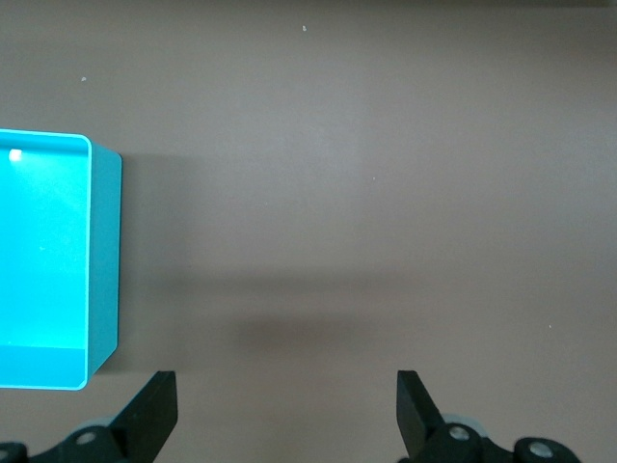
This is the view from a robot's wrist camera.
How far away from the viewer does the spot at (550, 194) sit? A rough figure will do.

about 58 centimetres

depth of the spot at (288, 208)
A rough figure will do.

about 56 centimetres

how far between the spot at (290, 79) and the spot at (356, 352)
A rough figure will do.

about 43 centimetres

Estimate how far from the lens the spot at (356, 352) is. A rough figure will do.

about 59 centimetres

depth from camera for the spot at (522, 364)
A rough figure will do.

about 61 centimetres

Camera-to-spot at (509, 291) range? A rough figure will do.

about 59 centimetres

